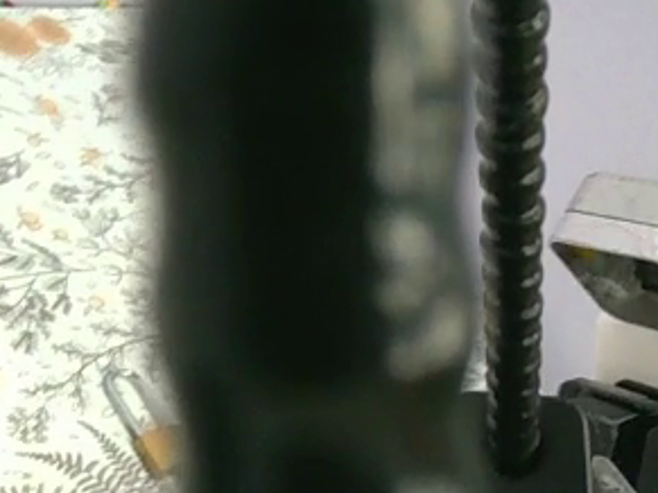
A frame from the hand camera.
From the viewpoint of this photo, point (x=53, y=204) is 0.687 m away.
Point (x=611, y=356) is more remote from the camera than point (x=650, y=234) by 0.035 m.
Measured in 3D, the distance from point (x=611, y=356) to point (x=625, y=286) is 0.030 m.
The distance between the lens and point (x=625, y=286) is 0.240 m.
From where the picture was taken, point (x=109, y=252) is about 0.686 m away.
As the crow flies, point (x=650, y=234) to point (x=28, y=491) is 0.409 m.
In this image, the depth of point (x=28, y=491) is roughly 0.536 m.
